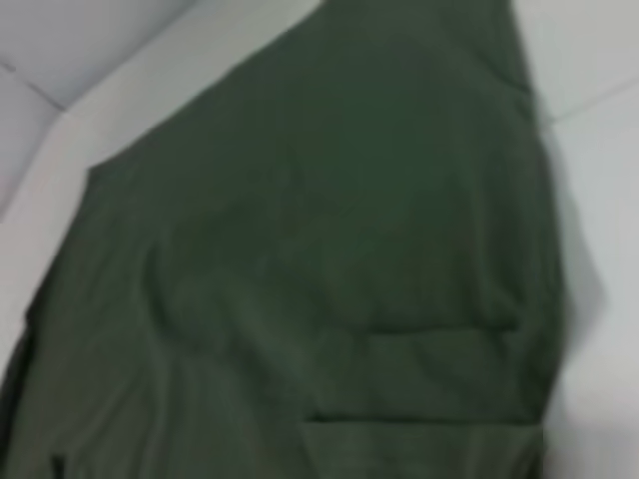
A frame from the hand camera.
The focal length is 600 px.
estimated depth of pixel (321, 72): 50.0 cm.
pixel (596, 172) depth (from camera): 26.9 cm.
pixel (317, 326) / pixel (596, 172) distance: 15.5 cm.
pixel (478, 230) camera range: 28.8 cm.
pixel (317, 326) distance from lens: 32.3 cm.
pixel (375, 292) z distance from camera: 31.0 cm.
